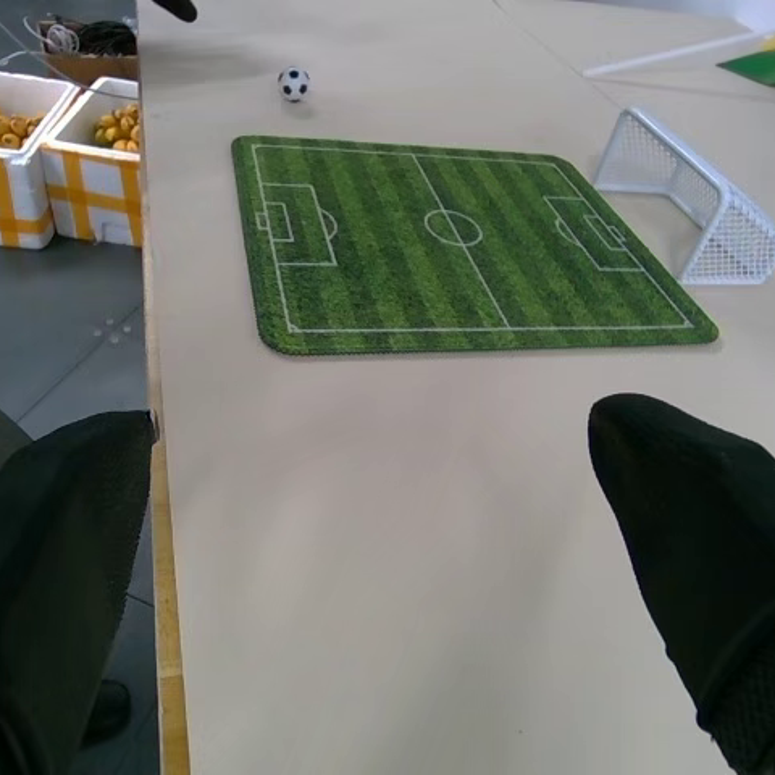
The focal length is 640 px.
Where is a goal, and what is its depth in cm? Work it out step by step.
Location: (691, 197)
Endpoints: (605, 145), (765, 282)
Size in pixels = sqrt((765 - 605)**2 + (282 - 145)**2) = 211 px
Actual size ~ 12.7 cm
Depth = focal length * actual size / size in pixels = 640 * 12.7 / 211 = 38.5 cm
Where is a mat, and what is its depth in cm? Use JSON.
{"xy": [457, 246], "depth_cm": 34.0}
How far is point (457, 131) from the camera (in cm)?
44.7
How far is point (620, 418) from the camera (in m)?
0.09
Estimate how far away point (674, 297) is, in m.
0.34
